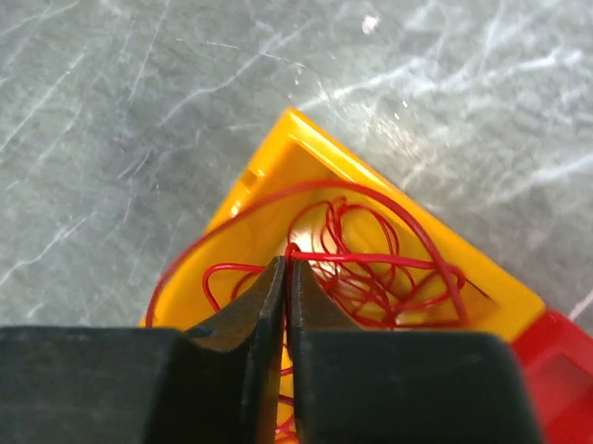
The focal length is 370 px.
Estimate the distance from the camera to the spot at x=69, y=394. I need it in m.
0.030m

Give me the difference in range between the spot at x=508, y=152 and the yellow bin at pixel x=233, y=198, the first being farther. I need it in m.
0.031m

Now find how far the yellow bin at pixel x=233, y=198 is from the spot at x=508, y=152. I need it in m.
0.144m

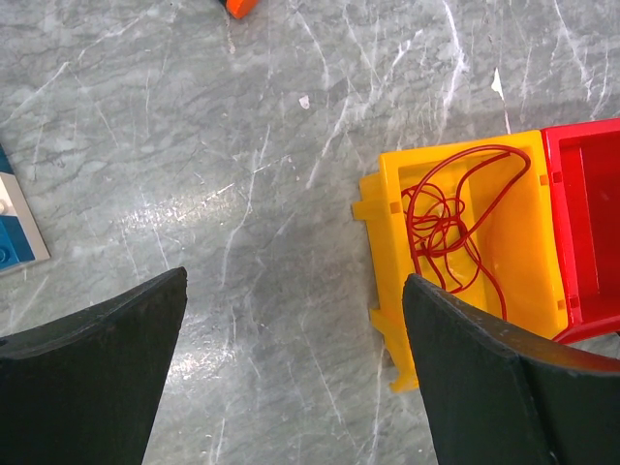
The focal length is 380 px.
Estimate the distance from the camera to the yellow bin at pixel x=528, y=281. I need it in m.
0.282m

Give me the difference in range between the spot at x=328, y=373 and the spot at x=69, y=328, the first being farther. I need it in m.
0.228m

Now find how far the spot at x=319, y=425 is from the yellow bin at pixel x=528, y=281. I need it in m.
0.202m

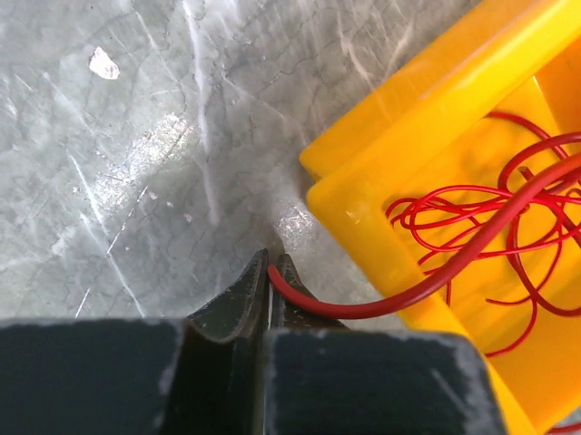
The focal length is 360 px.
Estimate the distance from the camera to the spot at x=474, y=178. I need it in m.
0.156m

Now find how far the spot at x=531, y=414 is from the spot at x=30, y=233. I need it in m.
0.221m

